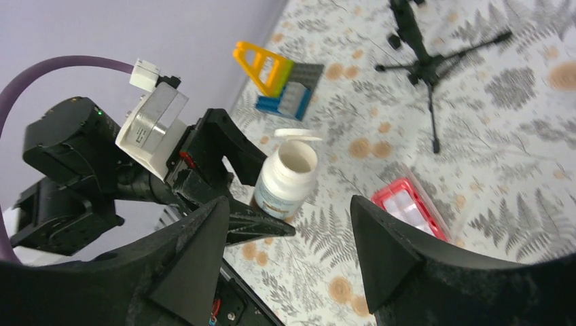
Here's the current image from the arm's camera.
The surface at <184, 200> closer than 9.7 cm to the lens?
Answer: no
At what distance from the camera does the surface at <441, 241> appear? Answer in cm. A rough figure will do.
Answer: About 9 cm.
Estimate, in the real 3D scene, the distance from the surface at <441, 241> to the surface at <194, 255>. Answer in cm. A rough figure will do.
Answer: ~8 cm
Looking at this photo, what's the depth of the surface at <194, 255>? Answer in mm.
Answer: Looks like 97 mm.
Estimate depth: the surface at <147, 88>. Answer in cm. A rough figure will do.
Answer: Estimated at 23 cm.
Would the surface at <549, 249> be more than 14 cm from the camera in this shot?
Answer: yes
